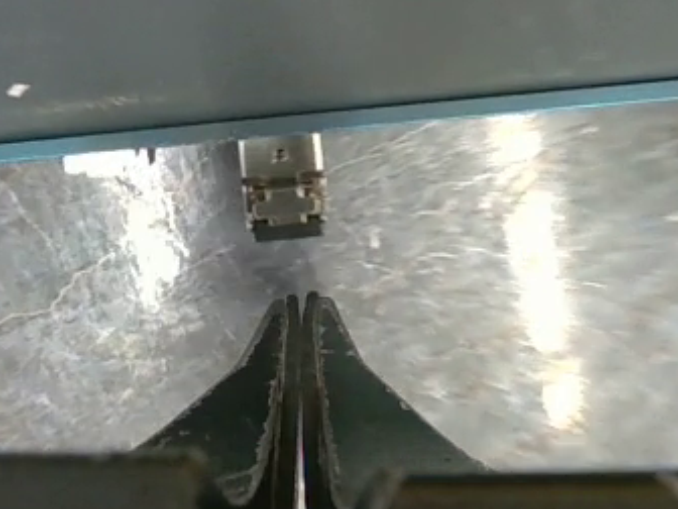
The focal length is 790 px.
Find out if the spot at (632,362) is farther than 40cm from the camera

No.

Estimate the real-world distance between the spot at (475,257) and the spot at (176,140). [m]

Just about 0.072m.

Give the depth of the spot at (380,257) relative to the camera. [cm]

About 15.3cm from the camera.

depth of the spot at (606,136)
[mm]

Somewhere near 148mm.

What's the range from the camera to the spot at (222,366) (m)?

I'd estimate 0.158m.

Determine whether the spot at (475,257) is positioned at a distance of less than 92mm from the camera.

No.

